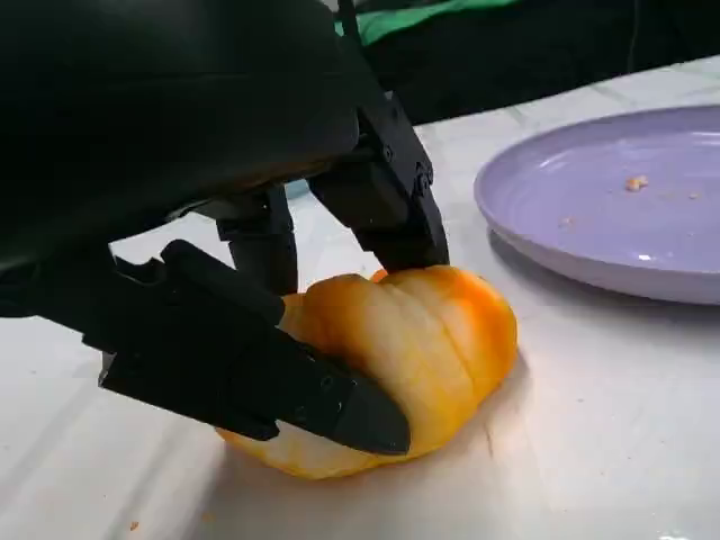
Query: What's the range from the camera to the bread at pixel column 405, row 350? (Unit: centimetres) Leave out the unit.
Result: 11.8
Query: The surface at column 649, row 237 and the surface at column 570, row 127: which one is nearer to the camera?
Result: surface at column 649, row 237
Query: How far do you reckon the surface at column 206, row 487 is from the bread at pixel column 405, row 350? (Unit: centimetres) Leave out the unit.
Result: 8.3
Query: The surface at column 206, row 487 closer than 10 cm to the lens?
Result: No.
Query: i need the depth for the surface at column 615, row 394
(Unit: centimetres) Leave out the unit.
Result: 13.8
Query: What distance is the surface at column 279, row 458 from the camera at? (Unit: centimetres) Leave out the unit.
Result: 12.6
